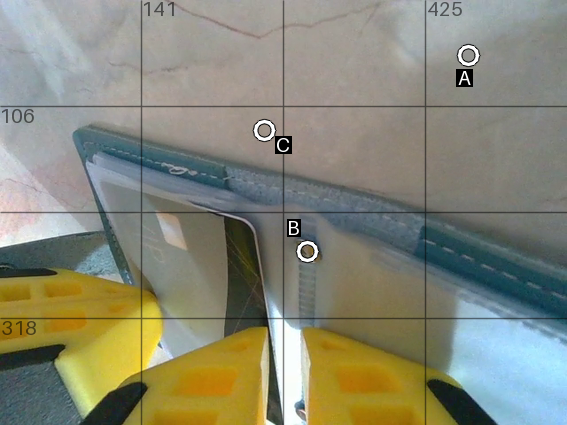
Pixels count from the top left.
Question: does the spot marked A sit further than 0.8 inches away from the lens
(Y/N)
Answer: Y.

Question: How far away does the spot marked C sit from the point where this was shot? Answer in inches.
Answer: 2.8 inches.

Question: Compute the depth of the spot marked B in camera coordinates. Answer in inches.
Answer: 2.9 inches.

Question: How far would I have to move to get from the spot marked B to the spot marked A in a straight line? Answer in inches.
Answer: 1.8 inches.

